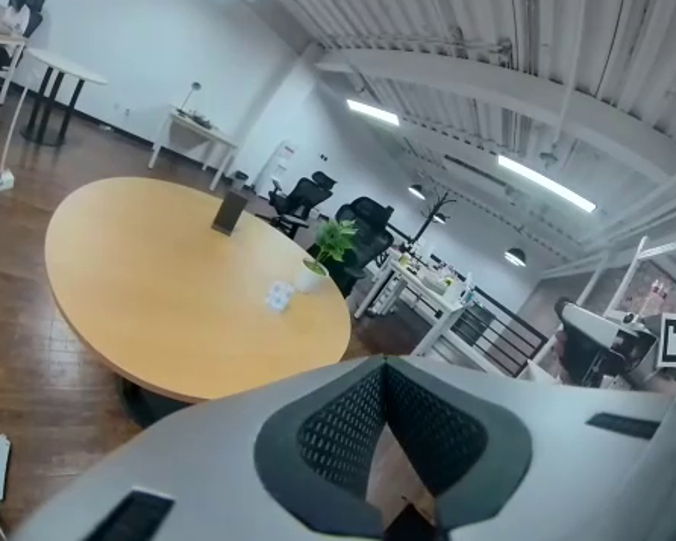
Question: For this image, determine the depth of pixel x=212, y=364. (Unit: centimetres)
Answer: 42.8 cm

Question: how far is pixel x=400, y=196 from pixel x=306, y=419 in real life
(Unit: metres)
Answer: 5.725 m

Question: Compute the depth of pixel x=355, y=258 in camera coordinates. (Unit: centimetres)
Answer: 168.5 cm

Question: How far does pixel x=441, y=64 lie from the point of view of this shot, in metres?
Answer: 1.695 m

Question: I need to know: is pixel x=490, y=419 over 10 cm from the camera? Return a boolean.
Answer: false

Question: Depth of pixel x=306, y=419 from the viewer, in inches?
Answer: 3.1 in

